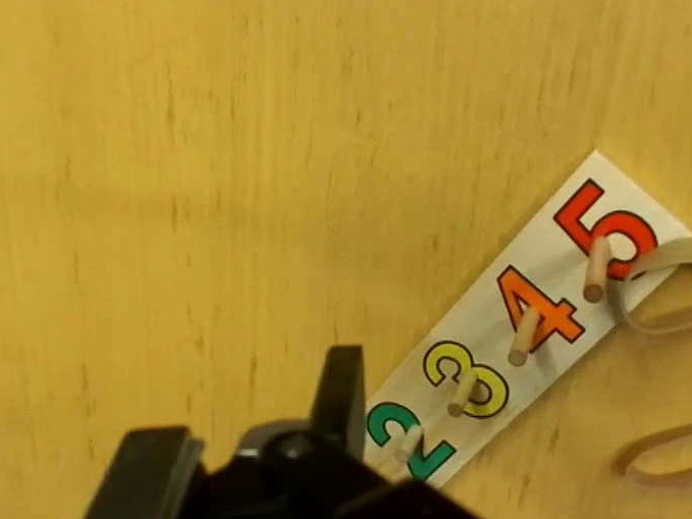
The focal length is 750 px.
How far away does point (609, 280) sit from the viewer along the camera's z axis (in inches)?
11.22

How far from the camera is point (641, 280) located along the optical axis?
281mm

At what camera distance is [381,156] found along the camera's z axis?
32.0cm

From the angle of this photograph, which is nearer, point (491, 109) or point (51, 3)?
point (491, 109)

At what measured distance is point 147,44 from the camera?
0.349 m

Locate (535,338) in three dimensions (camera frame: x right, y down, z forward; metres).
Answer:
(0.079, 0.033, 0.304)

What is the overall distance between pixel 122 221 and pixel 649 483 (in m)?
0.279

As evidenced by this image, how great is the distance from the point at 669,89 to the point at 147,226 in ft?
0.813

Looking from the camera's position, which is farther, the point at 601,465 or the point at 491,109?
the point at 601,465

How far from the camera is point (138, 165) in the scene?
0.372m

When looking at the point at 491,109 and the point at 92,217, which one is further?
the point at 92,217

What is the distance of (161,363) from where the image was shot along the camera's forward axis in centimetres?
40.5

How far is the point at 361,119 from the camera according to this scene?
1.045 ft

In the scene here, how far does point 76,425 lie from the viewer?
1.465 ft

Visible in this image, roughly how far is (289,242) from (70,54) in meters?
0.133

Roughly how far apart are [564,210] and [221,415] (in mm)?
215

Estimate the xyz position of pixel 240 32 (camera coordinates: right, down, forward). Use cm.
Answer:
(-4.4, -9.6, 32.9)

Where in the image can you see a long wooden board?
(535, 251)
